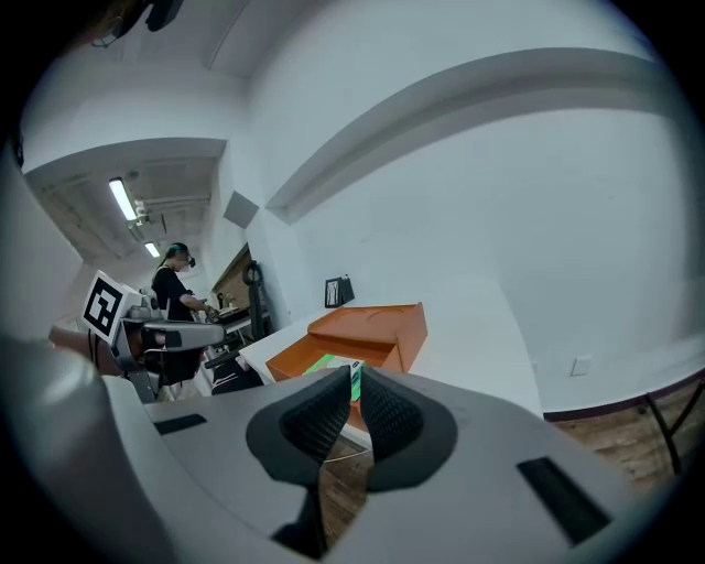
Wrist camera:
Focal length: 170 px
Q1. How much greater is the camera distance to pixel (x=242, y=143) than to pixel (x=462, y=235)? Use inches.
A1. 15.5

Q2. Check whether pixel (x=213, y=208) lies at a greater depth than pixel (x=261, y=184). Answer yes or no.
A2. Yes.

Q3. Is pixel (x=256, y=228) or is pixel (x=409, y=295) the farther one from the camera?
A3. pixel (x=256, y=228)

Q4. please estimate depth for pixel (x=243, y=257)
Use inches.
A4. 84.8

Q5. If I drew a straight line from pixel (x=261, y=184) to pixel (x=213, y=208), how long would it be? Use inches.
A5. 96.8

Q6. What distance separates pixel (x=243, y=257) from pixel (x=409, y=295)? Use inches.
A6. 92.0

